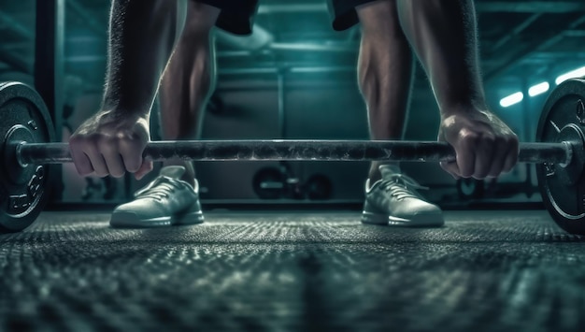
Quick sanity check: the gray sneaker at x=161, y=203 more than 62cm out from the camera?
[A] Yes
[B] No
[A]
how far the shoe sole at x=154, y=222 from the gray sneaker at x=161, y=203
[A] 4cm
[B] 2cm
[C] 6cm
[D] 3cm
[A]
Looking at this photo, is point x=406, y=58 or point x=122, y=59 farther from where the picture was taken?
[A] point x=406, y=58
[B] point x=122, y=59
[A]
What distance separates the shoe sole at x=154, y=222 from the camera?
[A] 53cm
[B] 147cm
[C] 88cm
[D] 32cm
[B]
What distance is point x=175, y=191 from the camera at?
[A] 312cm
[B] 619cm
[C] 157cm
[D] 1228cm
[C]
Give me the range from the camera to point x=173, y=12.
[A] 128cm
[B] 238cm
[A]
